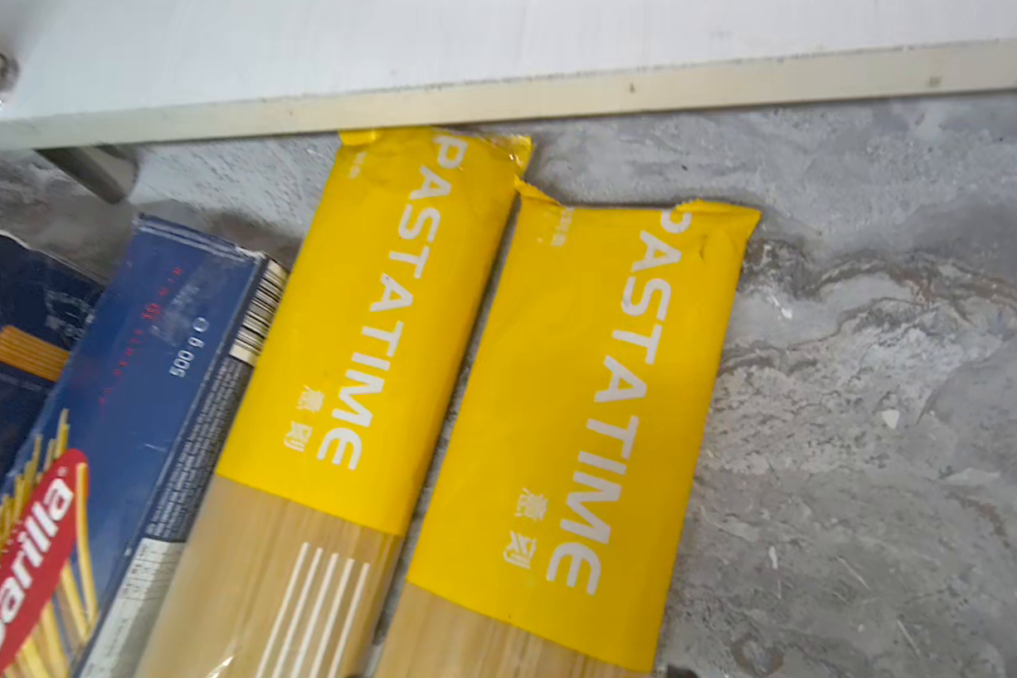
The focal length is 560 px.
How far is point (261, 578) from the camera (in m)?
0.191
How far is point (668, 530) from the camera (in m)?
0.174
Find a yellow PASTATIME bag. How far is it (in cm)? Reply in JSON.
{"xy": [346, 402], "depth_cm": 20.2}
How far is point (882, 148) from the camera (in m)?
0.212
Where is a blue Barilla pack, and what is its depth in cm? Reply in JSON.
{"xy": [64, 578], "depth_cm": 19.5}
